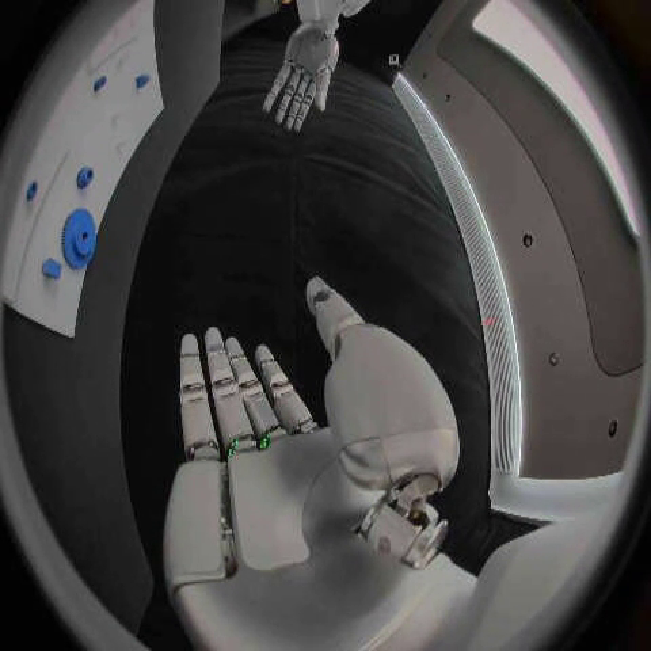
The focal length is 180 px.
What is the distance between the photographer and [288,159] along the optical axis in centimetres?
72.9

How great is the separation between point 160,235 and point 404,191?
1.256m

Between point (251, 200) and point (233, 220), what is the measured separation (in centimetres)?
10.5

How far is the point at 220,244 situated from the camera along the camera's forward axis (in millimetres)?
570

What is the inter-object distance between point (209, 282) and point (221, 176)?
1.287 ft

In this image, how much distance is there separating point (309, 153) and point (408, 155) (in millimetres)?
815

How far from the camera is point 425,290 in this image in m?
0.848

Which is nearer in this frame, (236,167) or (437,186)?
(236,167)

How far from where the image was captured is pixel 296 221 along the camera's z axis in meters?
0.685

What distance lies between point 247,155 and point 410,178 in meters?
0.997

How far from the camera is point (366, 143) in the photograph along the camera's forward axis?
0.927 meters

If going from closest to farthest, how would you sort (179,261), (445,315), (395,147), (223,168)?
1. (179,261)
2. (223,168)
3. (445,315)
4. (395,147)

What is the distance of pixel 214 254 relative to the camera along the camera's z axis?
55.9 cm

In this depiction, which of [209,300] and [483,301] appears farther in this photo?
[483,301]

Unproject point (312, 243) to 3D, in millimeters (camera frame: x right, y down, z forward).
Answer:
(-27, -256, 692)

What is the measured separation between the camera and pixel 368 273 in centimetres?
75.3

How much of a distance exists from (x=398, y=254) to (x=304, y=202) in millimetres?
483

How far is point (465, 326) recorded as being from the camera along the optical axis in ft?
2.998

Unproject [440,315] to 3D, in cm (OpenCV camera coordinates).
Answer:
(64.2, -4.2, 85.7)

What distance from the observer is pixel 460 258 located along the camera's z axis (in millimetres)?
1002

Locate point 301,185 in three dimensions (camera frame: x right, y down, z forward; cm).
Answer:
(-7.9, -49.8, 72.6)

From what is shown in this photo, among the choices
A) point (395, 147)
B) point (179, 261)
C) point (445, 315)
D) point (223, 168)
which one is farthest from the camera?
point (395, 147)

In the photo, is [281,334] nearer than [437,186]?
Yes
